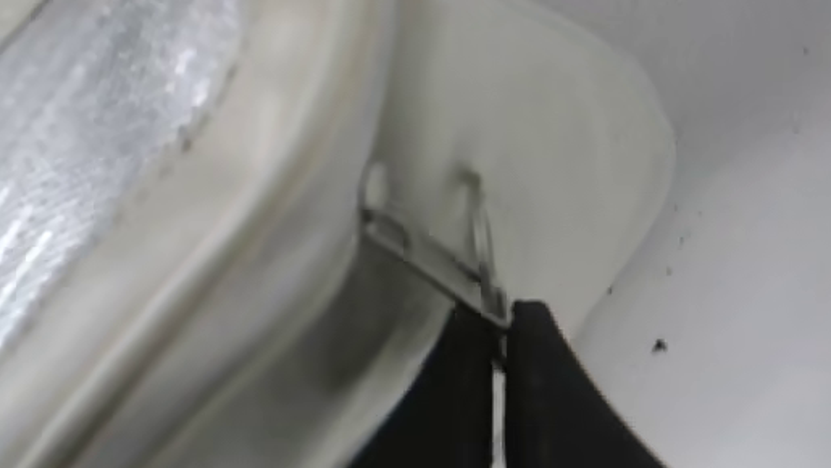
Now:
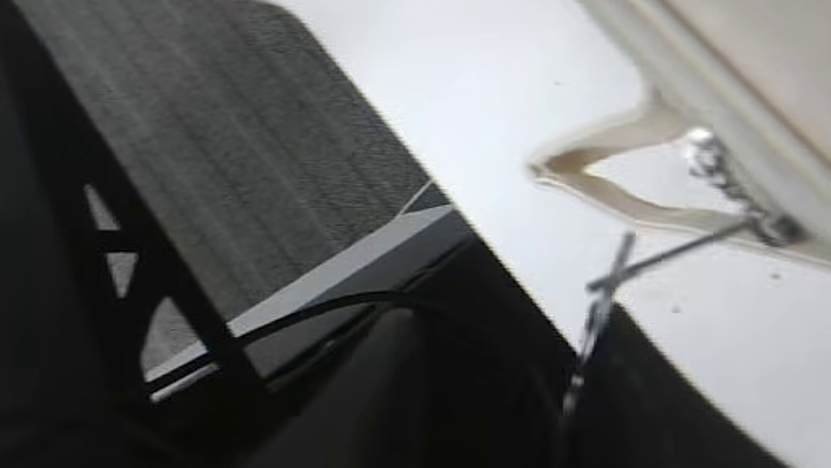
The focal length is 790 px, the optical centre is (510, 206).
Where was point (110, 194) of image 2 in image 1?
out of view
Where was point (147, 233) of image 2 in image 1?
out of view
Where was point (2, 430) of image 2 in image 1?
out of view
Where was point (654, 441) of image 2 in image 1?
on the gripper
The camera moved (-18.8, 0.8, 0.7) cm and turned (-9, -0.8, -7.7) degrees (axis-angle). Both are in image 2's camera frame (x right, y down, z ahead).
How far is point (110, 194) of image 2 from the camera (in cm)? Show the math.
In image 1: out of view, so can't triangulate
Estimated depth: about 48.2 cm
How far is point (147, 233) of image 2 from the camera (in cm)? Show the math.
In image 1: out of view, so can't triangulate
Estimated depth: about 50.1 cm
